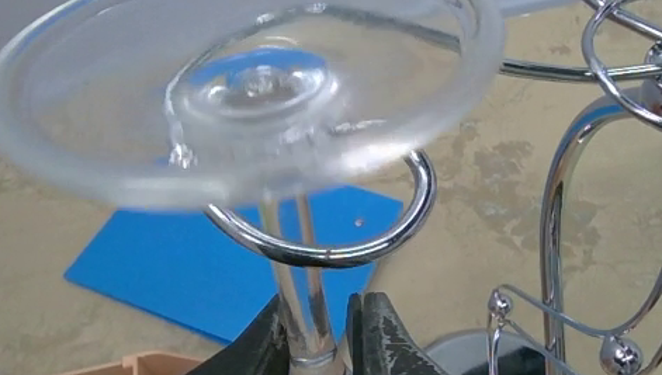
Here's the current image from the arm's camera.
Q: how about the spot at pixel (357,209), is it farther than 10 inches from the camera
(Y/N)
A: Y
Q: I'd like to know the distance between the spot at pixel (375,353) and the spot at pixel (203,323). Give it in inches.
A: 14.2
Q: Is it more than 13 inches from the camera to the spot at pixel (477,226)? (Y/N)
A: Y
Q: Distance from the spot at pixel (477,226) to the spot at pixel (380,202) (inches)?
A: 3.3
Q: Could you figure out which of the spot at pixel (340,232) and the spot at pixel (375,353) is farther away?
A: spot at pixel (340,232)
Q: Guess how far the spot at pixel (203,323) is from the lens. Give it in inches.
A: 17.4
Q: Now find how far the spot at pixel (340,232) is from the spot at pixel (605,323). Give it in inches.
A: 8.4
